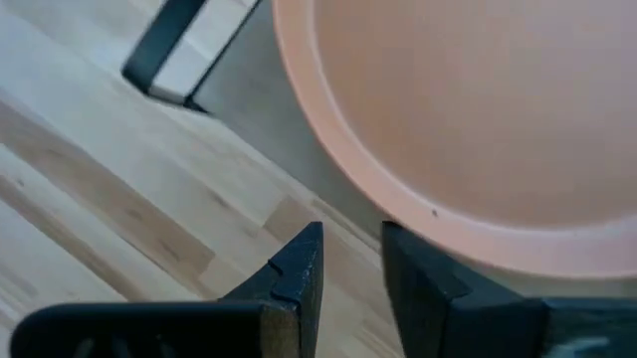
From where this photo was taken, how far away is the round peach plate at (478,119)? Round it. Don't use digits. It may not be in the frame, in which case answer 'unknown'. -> Twelve centimetres
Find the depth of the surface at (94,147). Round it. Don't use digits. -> Twenty-nine centimetres
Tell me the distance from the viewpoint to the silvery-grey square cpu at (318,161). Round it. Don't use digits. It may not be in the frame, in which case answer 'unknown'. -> unknown
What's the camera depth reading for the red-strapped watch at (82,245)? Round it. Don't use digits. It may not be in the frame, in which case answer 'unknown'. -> unknown
